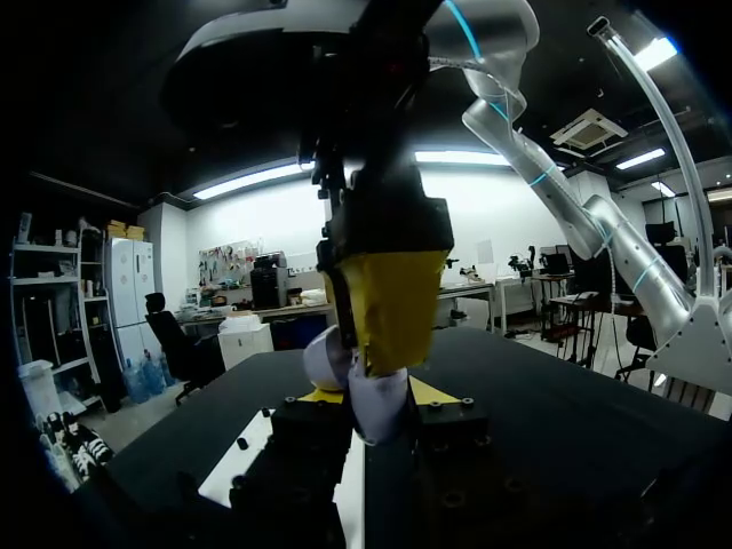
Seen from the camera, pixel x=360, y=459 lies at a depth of 192 millimetres.
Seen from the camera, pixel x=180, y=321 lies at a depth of 2259 millimetres.
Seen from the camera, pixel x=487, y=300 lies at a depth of 2430 millimetres.
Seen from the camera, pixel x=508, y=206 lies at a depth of 3264 millimetres.
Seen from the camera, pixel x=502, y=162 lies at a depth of 2930 millimetres.
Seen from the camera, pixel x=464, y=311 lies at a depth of 3145 millimetres.
